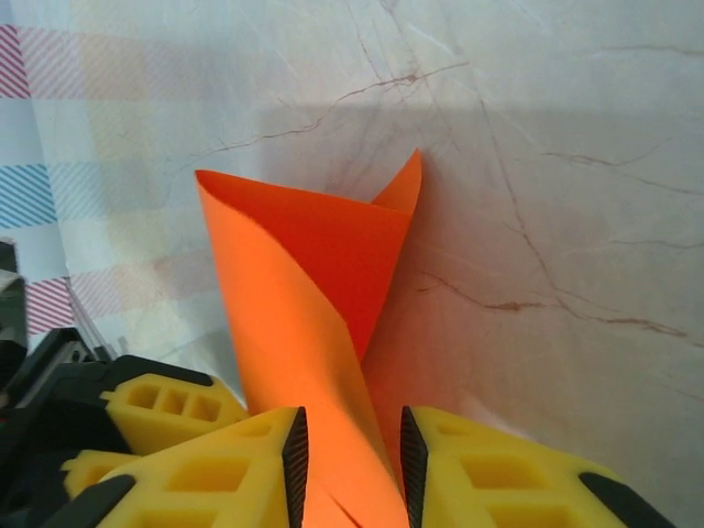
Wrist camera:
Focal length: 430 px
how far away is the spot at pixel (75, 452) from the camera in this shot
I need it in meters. 0.140 m
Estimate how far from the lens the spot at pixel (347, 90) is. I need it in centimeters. 11.1 cm
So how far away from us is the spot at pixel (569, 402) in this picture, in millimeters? 83 mm
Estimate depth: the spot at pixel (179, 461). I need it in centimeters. 6.7 cm
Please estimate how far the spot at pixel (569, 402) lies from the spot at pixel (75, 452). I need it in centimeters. 14.8 cm
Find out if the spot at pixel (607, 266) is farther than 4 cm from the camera yep
